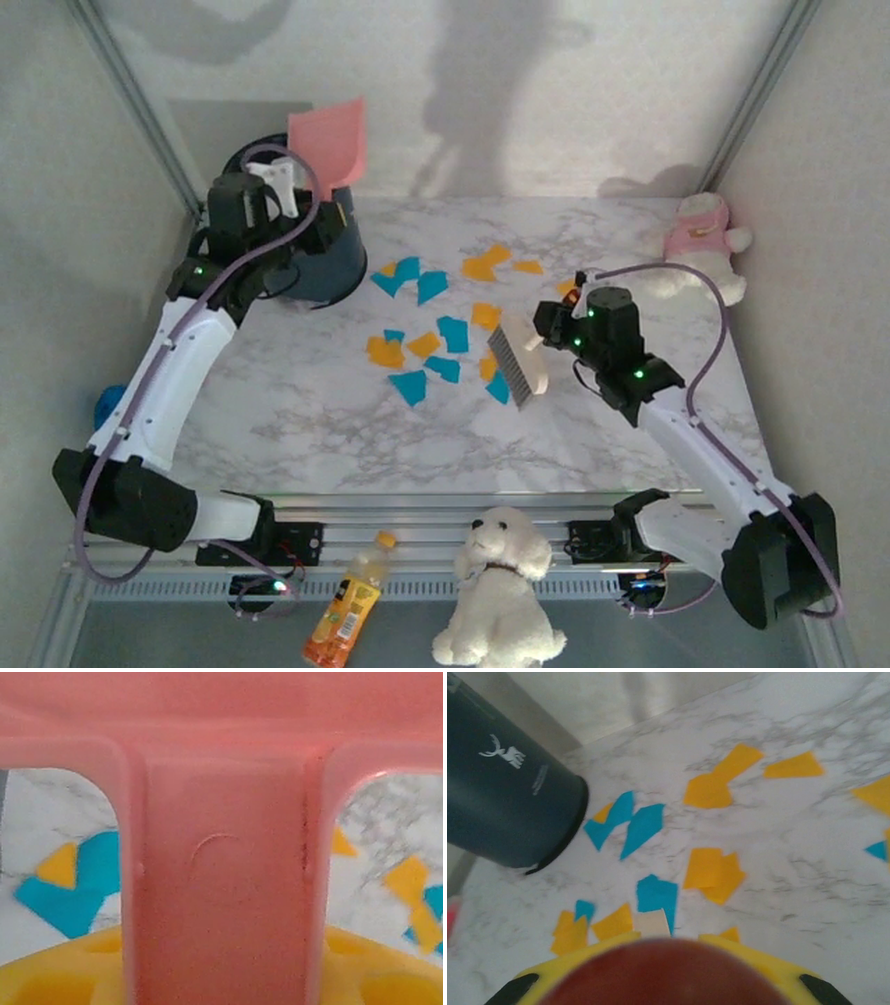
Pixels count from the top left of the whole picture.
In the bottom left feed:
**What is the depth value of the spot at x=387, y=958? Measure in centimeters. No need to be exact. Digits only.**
8

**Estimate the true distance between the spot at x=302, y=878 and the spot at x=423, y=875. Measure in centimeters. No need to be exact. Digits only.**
61

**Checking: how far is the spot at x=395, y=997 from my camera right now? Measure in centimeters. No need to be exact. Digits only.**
7

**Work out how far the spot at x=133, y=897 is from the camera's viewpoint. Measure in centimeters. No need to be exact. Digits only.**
7

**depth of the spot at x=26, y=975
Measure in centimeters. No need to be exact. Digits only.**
7

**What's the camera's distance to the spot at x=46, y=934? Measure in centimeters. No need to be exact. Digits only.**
41

